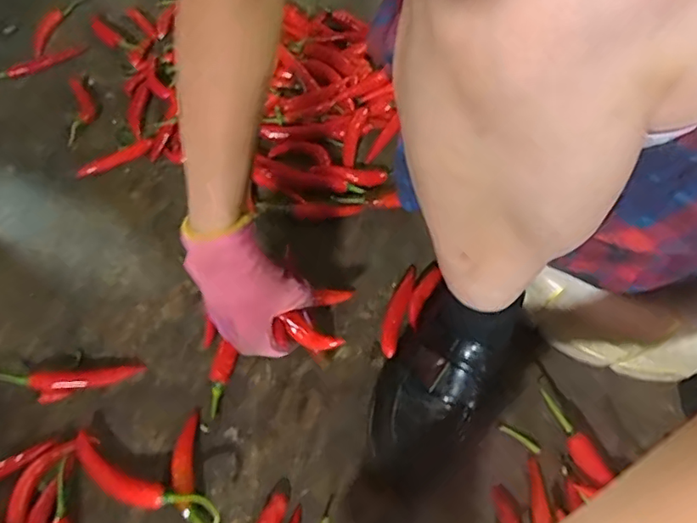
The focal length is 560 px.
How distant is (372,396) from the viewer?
0.545 meters

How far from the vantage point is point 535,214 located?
299 mm

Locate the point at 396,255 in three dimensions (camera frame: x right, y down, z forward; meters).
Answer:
(0.055, -0.006, 0.667)

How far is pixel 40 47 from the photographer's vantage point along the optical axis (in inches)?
34.51

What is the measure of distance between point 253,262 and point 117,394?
0.229 meters

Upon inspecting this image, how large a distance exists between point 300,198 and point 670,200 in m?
0.442

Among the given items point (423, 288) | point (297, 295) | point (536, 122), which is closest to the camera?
point (536, 122)

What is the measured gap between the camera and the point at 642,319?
18.86 inches

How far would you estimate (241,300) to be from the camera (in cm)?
42.8

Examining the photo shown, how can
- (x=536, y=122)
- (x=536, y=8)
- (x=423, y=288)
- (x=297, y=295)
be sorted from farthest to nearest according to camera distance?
(x=423, y=288) > (x=297, y=295) > (x=536, y=122) > (x=536, y=8)

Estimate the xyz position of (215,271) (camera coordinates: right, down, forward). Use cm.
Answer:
(-9.9, 0.7, 41.3)

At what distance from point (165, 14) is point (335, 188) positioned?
0.461 metres

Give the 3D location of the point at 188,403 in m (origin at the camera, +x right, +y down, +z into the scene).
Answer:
(-0.157, 0.139, 0.539)

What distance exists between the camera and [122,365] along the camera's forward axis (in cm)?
55.2

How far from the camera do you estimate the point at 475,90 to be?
225mm

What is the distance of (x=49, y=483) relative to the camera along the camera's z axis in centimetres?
47.7

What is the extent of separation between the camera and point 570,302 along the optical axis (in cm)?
51.5

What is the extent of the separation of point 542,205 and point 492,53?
0.349 ft

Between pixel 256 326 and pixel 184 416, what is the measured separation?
0.149 m

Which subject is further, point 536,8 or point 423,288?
point 423,288

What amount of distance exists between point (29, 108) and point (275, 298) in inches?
22.23

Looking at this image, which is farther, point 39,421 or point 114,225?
point 114,225
